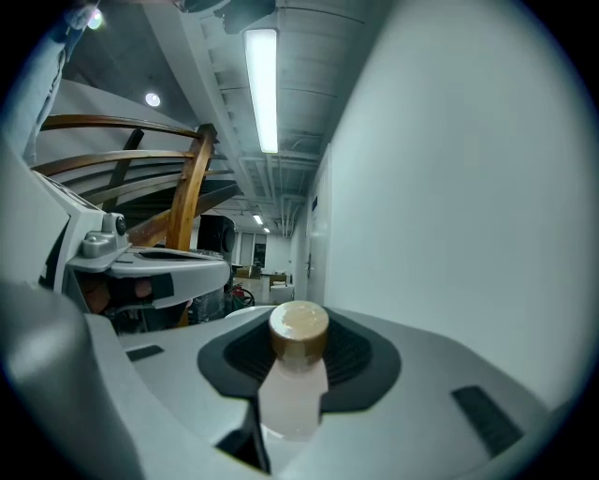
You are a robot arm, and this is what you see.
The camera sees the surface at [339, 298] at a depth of 696 millimetres.
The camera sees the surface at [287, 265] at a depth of 4017 millimetres.
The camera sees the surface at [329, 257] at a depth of 900 millimetres.
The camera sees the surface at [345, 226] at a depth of 695 millimetres.
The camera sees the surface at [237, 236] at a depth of 3952 millimetres.
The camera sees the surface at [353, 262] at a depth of 591 millimetres.
